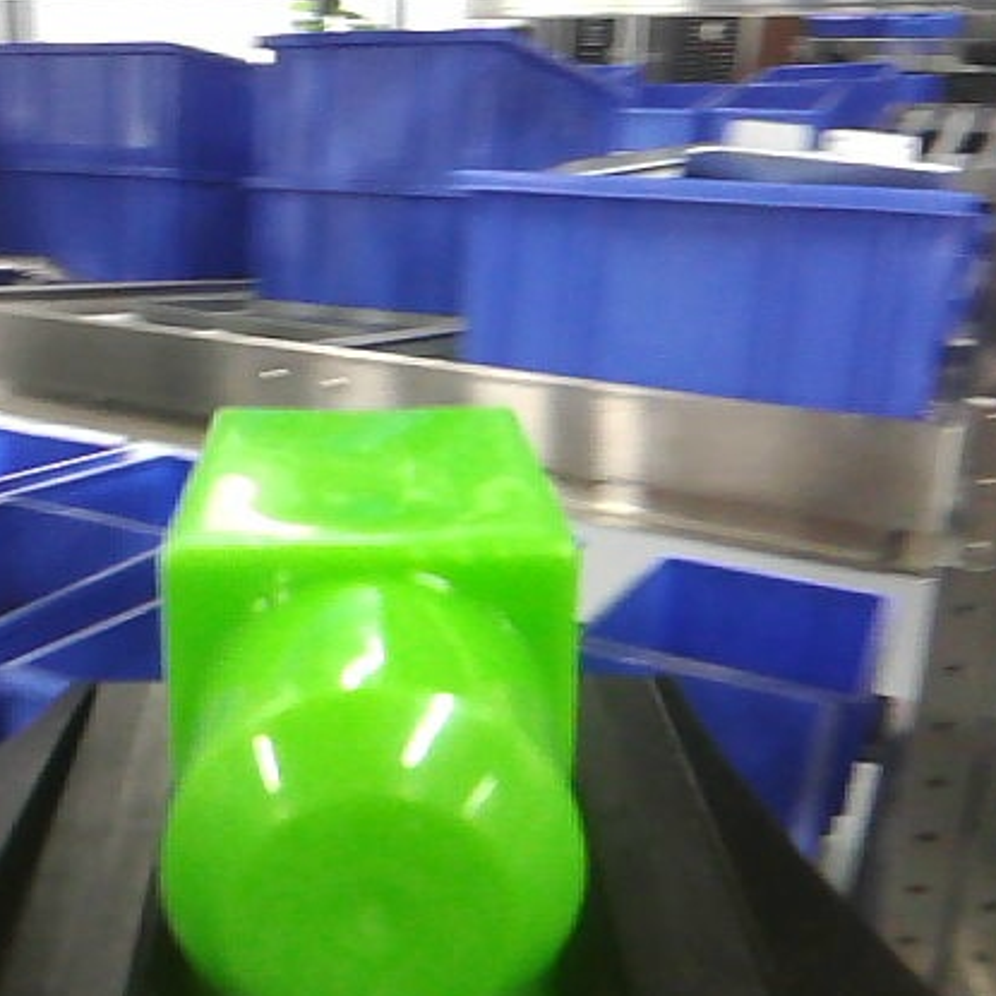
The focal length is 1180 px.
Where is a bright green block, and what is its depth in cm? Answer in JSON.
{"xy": [370, 594], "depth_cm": 9.0}
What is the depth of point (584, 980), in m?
0.088
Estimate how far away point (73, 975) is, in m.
0.081
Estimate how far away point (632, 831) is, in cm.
9.3
